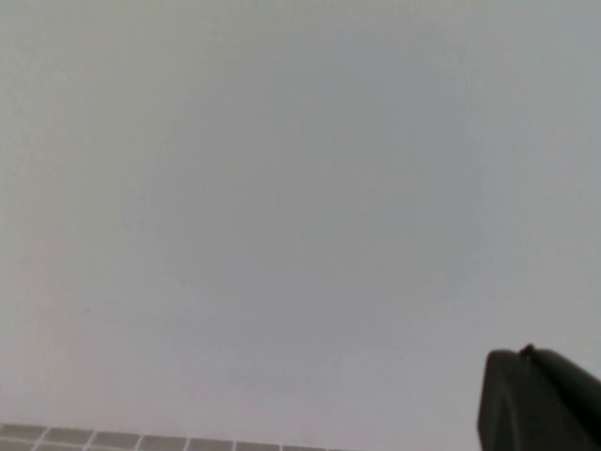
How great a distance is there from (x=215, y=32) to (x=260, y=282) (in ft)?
0.577

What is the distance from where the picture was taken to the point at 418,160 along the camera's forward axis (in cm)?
38.2

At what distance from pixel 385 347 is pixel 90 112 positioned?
0.891ft

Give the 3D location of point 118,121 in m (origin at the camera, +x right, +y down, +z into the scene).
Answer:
(-0.120, -0.078, 0.384)

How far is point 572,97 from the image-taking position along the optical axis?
0.363 meters

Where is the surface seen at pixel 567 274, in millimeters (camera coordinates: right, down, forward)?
(192, 26, 409)

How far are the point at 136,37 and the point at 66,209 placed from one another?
0.133 m

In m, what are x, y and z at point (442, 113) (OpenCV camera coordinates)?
(0.093, -0.081, 0.370)

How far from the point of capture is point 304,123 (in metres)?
0.376

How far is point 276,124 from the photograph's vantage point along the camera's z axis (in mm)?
378

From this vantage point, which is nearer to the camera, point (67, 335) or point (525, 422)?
point (525, 422)

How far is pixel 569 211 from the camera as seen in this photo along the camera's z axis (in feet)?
1.284

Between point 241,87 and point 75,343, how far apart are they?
0.792 ft

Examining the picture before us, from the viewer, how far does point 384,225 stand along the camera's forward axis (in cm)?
40.1

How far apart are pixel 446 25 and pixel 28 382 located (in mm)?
412

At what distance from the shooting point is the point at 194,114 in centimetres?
37.9

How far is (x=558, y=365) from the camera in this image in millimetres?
105

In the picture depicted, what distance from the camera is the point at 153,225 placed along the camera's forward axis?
0.411 m

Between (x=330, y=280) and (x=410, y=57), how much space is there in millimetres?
164

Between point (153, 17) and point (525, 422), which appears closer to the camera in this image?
point (525, 422)
